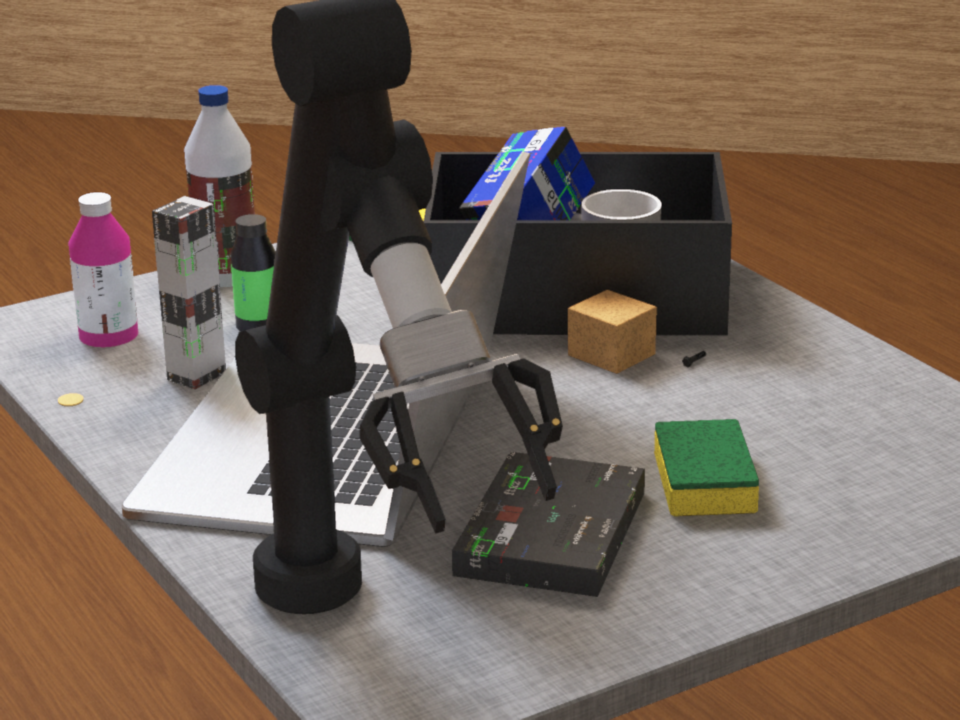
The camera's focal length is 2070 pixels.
Of the bottle at 251,271 and the sponge at 706,467, the shallower in depth is the sponge.
In the real scene, the sponge at 706,467 and pixel 350,513 are separated by 0.30 m, point to point.
Between pixel 306,501 and the box at 611,331, the one more in the foreground is pixel 306,501.
From the viewpoint of this photo, the coin at 70,400 is 1.94 m away.
The camera sees pixel 713,241 at a depth of 2.01 m.
The photo places pixel 394,103 at a depth of 4.83 m.
